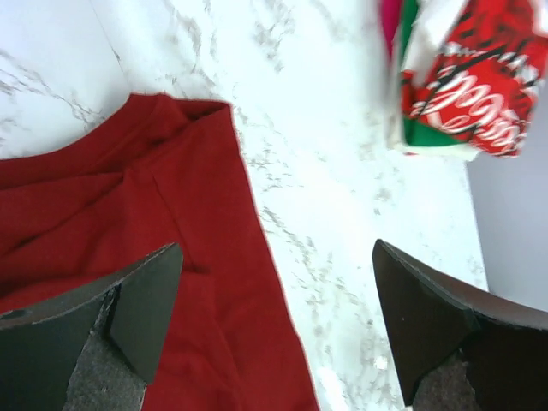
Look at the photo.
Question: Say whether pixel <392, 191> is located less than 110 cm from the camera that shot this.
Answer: Yes.

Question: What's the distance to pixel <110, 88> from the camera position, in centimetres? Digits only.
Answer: 25.3

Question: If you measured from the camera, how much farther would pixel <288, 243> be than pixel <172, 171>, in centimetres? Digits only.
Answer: 9.0

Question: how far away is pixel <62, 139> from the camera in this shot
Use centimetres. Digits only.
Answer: 23.5

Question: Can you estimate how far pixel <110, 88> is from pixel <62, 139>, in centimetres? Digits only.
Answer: 5.3

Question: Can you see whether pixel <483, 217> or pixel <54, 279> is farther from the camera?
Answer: pixel <483, 217>

